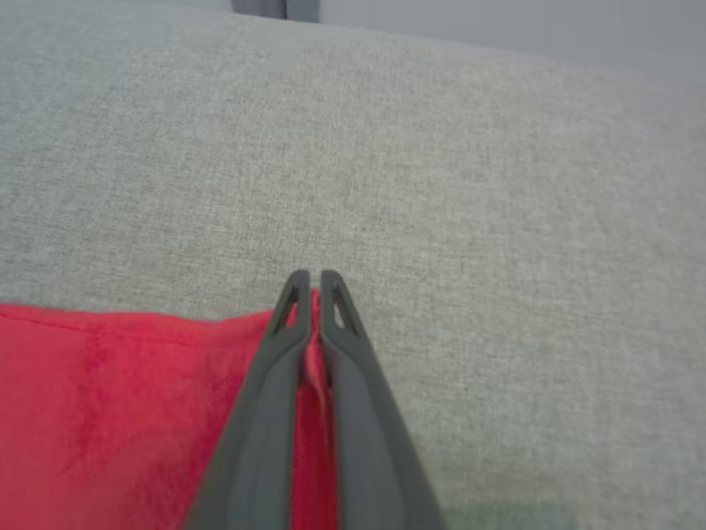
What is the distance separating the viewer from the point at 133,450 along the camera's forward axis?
0.293 feet

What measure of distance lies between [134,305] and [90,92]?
103 millimetres

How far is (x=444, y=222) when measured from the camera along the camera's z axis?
137 millimetres

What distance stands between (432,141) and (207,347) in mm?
118

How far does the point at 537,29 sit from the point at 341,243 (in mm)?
452

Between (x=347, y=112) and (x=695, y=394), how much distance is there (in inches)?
6.37

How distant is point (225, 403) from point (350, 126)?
0.379 feet

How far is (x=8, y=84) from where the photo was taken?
0.457 ft

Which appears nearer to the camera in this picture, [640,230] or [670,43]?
[640,230]

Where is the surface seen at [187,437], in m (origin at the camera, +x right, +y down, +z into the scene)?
(-0.044, 0.046, 0.092)

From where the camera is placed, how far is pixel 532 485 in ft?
0.356

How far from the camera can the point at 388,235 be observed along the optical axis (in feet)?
0.431

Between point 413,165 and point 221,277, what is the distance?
0.085m

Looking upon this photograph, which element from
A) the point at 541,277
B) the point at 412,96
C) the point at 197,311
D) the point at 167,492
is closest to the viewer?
the point at 167,492

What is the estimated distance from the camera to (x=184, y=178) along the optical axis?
0.130 m

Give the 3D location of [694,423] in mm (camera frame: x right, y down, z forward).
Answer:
(111, 52, 122)

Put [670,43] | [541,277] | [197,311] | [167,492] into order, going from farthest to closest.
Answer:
[670,43], [541,277], [197,311], [167,492]

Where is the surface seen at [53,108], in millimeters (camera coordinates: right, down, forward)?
(-126, -66, 137)

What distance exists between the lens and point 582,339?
12.7cm

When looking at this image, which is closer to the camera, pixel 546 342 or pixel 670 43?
pixel 546 342

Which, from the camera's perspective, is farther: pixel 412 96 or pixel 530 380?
pixel 412 96

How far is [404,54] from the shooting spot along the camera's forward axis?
0.575 ft

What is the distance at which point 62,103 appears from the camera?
0.453 feet
